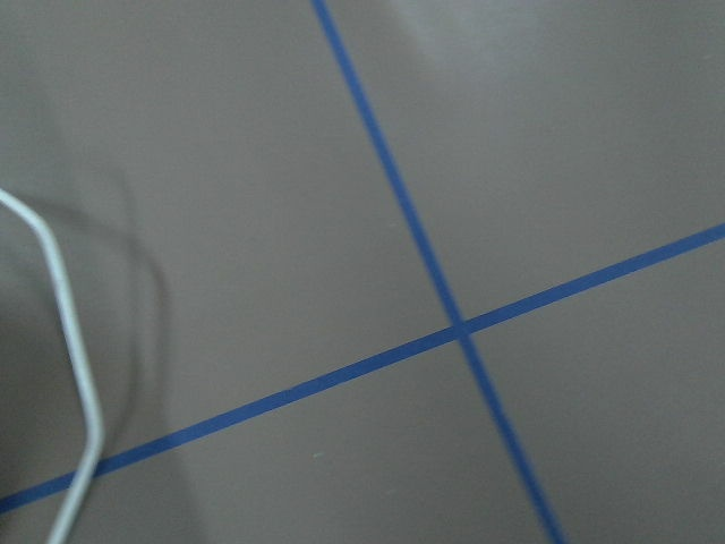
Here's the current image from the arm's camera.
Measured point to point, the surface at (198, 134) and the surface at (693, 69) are 38.9cm apart.
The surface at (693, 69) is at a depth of 40.7cm.
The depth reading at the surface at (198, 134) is 41.0cm.
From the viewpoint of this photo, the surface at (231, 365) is 38.3cm away.
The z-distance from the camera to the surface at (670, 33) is 41.2cm.
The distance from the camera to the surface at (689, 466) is 36.3cm.
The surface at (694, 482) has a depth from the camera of 36.1cm.
